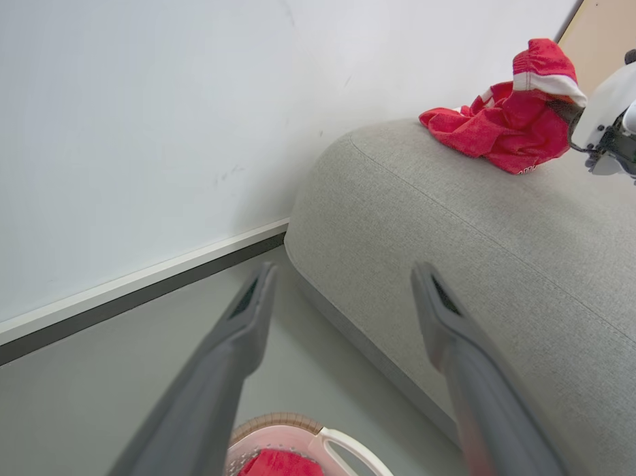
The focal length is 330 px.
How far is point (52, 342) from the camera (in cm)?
44.4
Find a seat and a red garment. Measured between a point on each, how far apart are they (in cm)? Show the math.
Seat: pixel (513, 272), depth ≈ 35.2 cm
Red garment: pixel (499, 130), depth ≈ 39.9 cm
Offset in the image plane ≈ 16.9 cm
Depth offset = 39.9 − 35.2 = 4.7 cm
Straight-line distance = √(offset in the image plane² + depth offset²) = √(16.9² + 4.7²) = 17.5 cm
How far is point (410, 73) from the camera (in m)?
0.71
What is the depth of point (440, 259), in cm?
38.4
